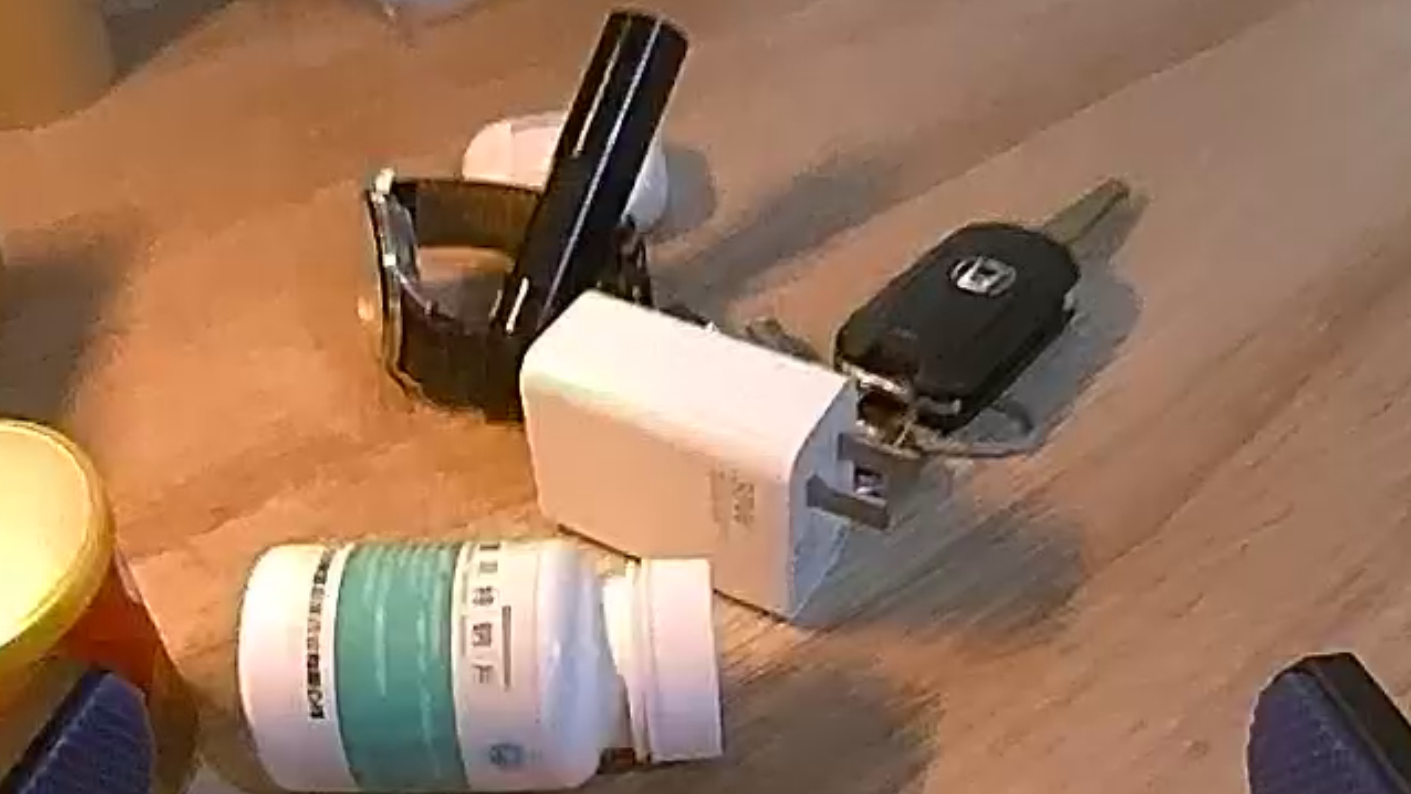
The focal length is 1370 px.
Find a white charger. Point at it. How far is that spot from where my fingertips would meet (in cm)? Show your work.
Where the fingertips would meet: at (707, 644), depth ≈ 12.9 cm
White charger: at (699, 450), depth ≈ 23.4 cm
Forward = object depth - fingertip depth = 23.4 - 12.9 = 10.5 cm
Right of the fingertips ≈ 0.0 cm
Down from the fingertips ≈ -0.5 cm
Distance = sqrt(forward^2 + right^2 + down^2) = sqrt(10.5^2 + 0.0^2 + (-0.5)^2) = 10.5 cm
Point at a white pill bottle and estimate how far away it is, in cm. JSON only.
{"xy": [456, 671], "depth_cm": 19.9}
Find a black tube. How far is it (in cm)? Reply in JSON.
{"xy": [600, 173], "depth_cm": 30.5}
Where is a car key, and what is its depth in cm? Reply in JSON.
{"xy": [965, 306], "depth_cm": 29.7}
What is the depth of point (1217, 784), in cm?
21.6
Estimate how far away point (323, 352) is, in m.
0.321
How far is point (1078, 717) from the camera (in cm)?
23.0
